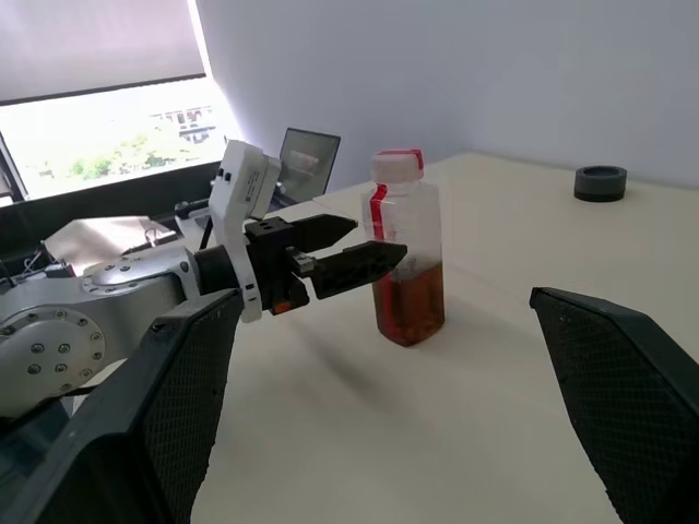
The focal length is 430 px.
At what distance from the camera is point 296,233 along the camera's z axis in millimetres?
294

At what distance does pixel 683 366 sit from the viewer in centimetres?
6.3

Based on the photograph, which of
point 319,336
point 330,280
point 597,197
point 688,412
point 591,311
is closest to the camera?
point 688,412

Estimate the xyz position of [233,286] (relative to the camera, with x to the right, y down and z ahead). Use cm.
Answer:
(-6.9, 1.5, 26.7)

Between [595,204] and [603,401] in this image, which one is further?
[595,204]

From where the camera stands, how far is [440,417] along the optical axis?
289mm

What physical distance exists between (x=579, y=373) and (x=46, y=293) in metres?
0.250

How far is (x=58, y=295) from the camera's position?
0.226 m

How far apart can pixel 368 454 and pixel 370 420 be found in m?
0.028

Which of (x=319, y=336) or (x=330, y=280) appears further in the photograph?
(x=319, y=336)

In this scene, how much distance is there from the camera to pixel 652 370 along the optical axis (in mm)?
64

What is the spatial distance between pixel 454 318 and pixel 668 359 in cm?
32.6

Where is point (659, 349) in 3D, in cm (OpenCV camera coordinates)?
(4.9, 1.4, 6.6)

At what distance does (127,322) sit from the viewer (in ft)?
0.783

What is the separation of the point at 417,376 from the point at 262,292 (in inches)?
5.43

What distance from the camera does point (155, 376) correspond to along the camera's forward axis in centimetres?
6.3

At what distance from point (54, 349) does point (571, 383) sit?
0.767 ft

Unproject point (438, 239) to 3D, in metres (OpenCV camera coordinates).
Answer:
(0.073, -0.018, 0.333)

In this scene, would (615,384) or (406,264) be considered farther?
(406,264)

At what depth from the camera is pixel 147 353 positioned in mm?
68

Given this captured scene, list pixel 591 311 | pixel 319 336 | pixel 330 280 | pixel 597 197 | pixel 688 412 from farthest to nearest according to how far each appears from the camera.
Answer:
pixel 597 197
pixel 319 336
pixel 330 280
pixel 591 311
pixel 688 412

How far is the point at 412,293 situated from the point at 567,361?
0.250m

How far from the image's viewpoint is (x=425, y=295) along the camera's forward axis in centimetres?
34.3
